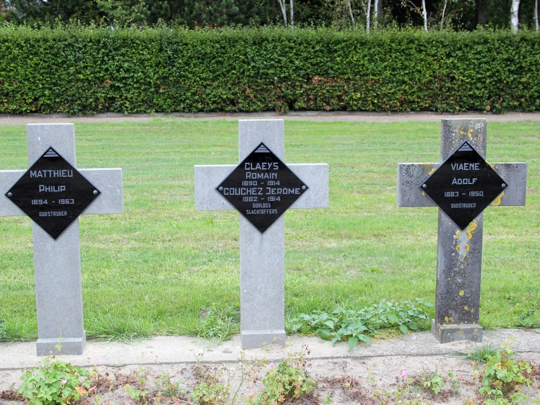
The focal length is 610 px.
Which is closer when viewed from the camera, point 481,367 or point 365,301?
point 481,367

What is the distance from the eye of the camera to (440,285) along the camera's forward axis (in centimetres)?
401

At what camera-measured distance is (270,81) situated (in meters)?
18.0

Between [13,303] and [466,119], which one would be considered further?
[13,303]

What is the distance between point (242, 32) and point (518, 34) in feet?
27.1

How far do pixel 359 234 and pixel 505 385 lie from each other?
349 centimetres

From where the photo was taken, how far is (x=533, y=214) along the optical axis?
7579mm

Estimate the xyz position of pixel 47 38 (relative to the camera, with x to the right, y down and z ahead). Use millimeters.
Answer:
(-6112, -4509, 16826)

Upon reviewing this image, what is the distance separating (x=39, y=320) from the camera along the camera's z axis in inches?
151

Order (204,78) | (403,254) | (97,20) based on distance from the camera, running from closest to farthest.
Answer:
(403,254) → (204,78) → (97,20)

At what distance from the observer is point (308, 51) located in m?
17.9

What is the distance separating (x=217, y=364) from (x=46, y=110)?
1545 centimetres

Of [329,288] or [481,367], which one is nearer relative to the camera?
[481,367]

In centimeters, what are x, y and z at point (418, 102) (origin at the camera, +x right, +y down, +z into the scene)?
(446, -302, 1858)

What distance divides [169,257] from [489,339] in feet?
10.0

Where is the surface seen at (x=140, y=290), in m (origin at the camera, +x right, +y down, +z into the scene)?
(-1.05, 0.71, 4.94)

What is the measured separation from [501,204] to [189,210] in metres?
4.51

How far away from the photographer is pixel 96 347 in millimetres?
3894

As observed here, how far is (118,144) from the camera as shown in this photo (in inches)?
512

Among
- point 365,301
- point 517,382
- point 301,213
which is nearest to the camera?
point 517,382

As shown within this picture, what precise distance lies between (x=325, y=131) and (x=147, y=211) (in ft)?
27.1

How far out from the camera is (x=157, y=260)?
579cm

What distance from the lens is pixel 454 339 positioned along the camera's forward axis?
13.0 feet
